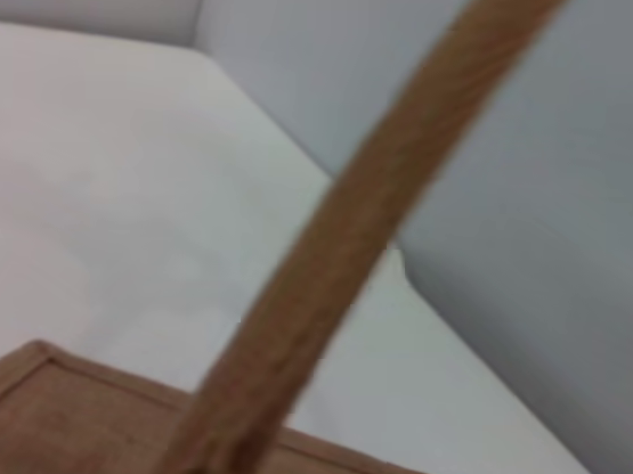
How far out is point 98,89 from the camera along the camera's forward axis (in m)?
0.600

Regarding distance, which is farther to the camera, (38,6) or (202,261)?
(38,6)

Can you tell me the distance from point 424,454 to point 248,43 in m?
0.511

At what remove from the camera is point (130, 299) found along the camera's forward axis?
1.243ft

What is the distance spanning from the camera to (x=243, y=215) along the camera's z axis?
0.498 metres

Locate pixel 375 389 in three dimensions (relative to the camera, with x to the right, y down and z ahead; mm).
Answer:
(34, 87, 397)

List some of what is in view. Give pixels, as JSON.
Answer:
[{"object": "handle", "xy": [348, 244]}]

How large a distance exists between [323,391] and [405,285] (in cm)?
15.4

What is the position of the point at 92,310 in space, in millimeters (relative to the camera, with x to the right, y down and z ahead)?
(-116, 38, 362)

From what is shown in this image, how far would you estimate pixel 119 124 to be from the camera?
1.821ft

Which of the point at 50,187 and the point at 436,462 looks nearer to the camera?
the point at 436,462

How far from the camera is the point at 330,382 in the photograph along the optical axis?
15.30 inches

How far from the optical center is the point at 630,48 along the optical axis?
0.408m

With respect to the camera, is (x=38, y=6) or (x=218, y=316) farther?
(x=38, y=6)

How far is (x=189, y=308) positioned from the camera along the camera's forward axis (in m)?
0.389

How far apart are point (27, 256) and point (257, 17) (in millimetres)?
426

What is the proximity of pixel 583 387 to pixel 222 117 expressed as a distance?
0.396 metres

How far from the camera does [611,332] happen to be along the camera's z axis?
421 millimetres
